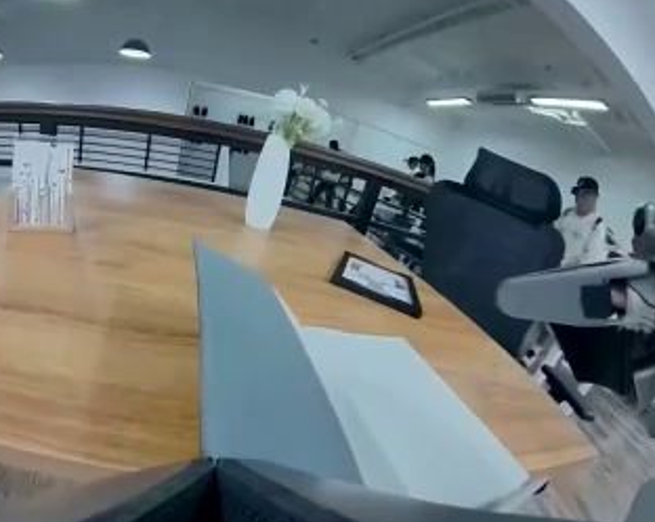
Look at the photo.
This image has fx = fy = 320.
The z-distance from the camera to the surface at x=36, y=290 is 0.22 m.
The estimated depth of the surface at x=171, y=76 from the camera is 4.99 m.
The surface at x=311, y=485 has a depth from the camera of 0.08 m.
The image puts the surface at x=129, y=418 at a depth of 0.15 m.
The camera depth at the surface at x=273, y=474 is 0.09 m.
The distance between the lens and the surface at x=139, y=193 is 0.71 m.
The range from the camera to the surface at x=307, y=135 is 0.69 m.
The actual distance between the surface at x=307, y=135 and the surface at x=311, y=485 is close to 0.69 m.
